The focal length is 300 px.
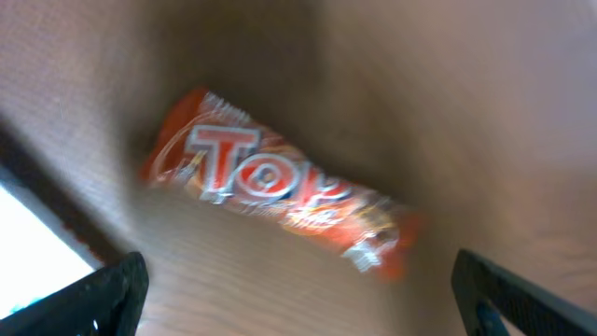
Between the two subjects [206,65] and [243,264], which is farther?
[243,264]

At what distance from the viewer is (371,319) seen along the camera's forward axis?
24.3cm

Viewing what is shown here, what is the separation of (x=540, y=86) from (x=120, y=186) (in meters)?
0.44

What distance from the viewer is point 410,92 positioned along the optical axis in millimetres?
247

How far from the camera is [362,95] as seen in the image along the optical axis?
222 mm

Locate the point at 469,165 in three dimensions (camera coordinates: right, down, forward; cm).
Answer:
(17.1, -0.1, 29.5)

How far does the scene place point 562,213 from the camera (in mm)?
415

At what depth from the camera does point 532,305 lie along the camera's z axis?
0.207ft

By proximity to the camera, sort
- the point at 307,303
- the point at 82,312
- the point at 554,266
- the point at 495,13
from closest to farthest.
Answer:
the point at 82,312 < the point at 307,303 < the point at 495,13 < the point at 554,266

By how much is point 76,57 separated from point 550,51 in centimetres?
47.1

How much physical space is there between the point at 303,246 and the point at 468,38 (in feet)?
0.80

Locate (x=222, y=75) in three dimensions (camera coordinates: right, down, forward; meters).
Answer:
(-0.041, -0.052, 0.171)

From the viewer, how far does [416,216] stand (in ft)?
0.86

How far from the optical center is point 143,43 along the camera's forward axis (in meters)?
0.15

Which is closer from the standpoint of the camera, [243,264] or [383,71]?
[243,264]

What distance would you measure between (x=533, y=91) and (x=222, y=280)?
39.2 cm

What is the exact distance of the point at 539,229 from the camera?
1.256 feet

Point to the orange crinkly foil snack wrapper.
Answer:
(281, 190)
